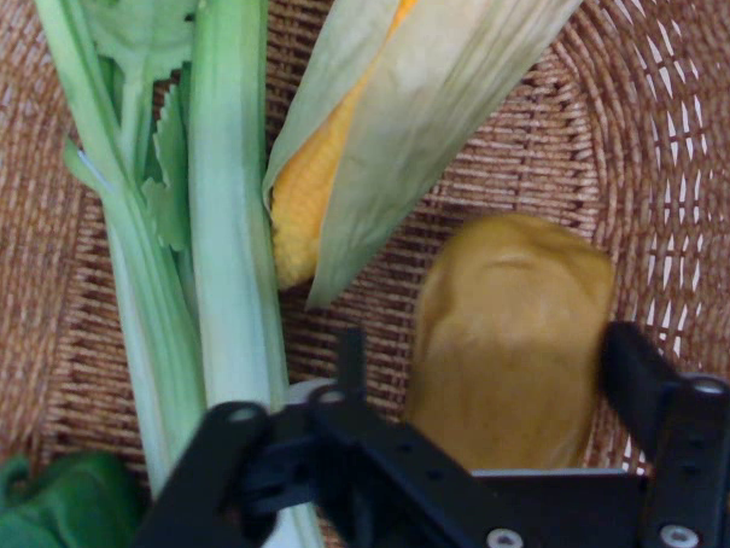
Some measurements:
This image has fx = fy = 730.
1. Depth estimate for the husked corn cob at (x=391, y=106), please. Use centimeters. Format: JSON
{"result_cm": 17.0}
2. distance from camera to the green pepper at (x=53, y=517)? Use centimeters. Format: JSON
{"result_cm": 19.5}
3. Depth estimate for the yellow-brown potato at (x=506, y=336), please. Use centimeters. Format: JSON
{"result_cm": 18.0}
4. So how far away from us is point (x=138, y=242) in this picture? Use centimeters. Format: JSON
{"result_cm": 20.8}
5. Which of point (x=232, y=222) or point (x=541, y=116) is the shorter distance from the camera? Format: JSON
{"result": "point (x=232, y=222)"}
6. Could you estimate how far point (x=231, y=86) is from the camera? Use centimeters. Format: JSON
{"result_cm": 20.5}
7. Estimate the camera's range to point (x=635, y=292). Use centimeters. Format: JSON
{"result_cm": 22.8}
